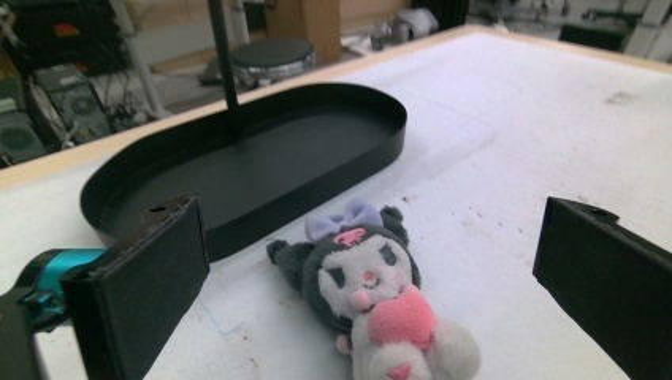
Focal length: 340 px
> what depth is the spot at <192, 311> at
It's roughly 206 mm from the lens.
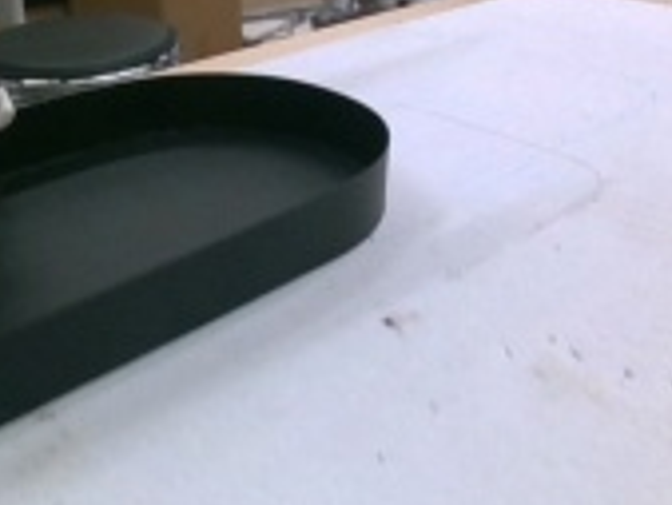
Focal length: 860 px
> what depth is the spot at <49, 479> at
It's roughly 221 mm from the lens.
